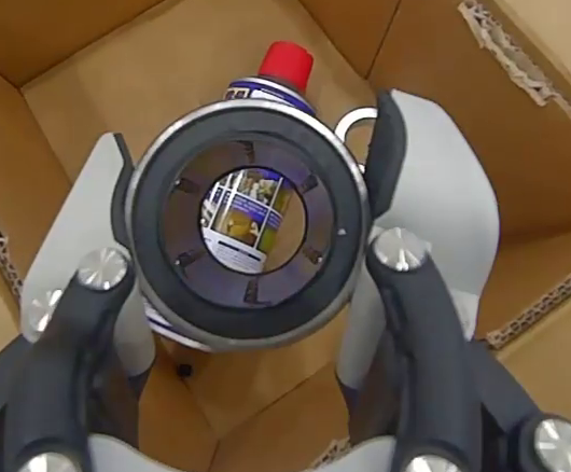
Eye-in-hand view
**Question:** Of the two, the hollow metal cylinder seen at (152, 225) and the point at (311, 35), which is closest to the camera?
**Answer:** The hollow metal cylinder seen at (152, 225)

**Question:** Looking at this photo, is the point at (61, 42) or the point at (558, 165) farther from where the picture was taken?
**Answer:** The point at (61, 42)

**Question:** Depth reading at the point at (262, 55)?
**Answer:** 14.5 inches

**Question:** Looking at this photo, what's the depth of the point at (351, 120)?
**Answer:** 14.0 inches

**Question:** Out of the point at (488, 29) and the point at (393, 4), which one is the farther away?
**Answer:** The point at (393, 4)

**Question:** Give an estimate of the distance between the hollow metal cylinder seen at (152, 225) and the point at (61, 42).
**Answer:** 12.0 inches

